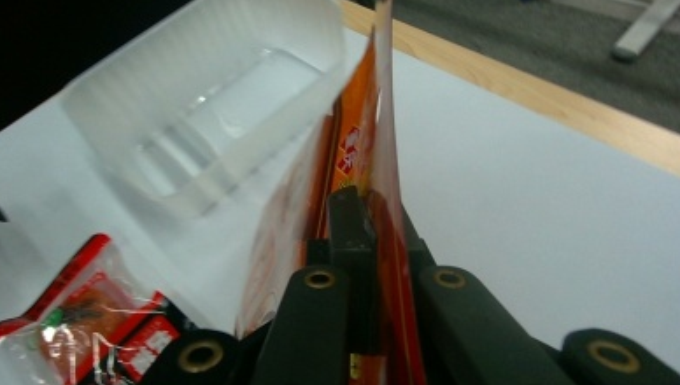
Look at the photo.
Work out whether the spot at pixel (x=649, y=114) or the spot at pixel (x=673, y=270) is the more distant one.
The spot at pixel (x=649, y=114) is farther.
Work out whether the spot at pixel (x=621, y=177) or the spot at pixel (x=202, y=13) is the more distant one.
The spot at pixel (x=202, y=13) is farther.
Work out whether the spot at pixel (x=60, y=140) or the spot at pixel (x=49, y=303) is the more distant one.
The spot at pixel (x=60, y=140) is farther.
